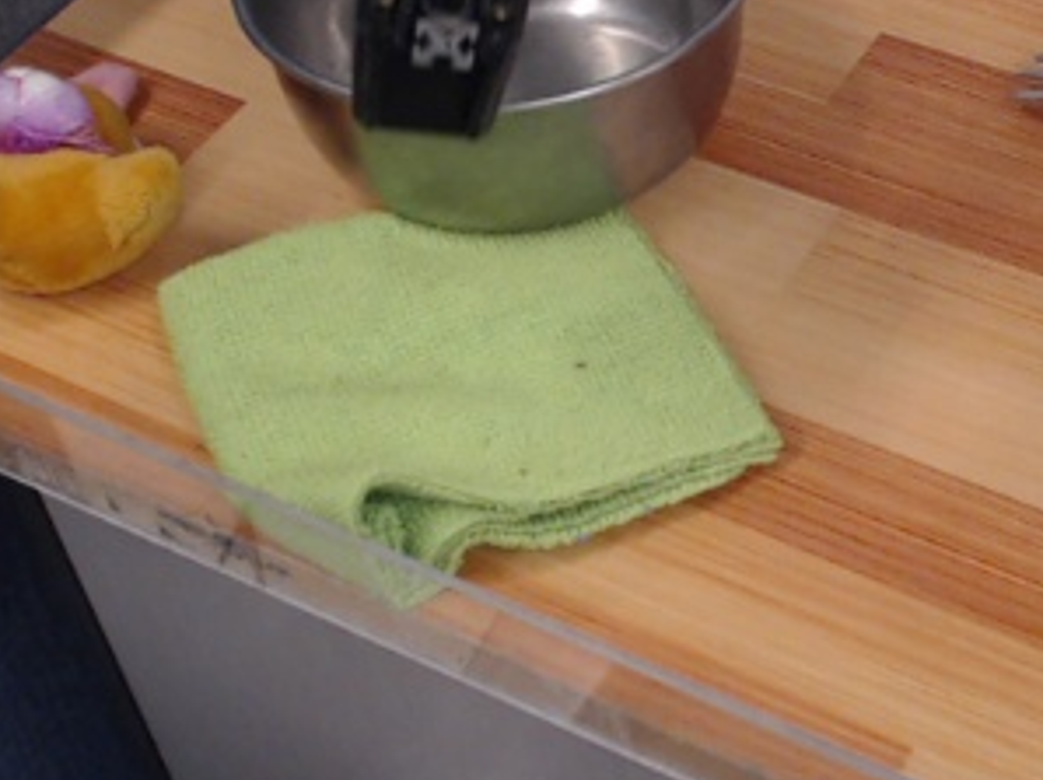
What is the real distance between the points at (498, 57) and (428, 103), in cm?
2.5
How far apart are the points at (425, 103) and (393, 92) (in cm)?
0.6
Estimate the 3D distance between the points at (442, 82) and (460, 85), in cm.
0.3
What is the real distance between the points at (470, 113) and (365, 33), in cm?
3.1
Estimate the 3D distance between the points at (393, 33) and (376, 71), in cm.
1.2
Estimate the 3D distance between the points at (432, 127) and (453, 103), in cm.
0.7
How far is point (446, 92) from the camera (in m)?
0.392
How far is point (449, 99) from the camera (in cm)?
39.3
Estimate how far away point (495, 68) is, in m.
0.377
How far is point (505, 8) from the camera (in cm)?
36.6
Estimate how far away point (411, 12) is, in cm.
36.4
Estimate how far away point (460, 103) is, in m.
0.394
